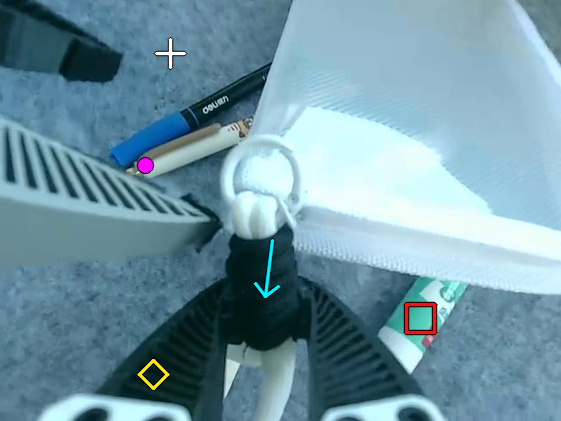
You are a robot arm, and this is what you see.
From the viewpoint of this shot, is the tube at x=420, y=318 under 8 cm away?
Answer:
No
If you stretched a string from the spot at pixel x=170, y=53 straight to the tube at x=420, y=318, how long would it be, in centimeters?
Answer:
Around 19.0 cm.
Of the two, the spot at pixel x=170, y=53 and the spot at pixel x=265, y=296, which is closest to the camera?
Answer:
The spot at pixel x=265, y=296 is nearer the lens.
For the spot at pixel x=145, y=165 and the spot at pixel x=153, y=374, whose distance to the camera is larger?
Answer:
The farther one is the spot at pixel x=145, y=165.
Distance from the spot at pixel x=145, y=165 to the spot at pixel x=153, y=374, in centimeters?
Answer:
My estimate is 13.0 cm.
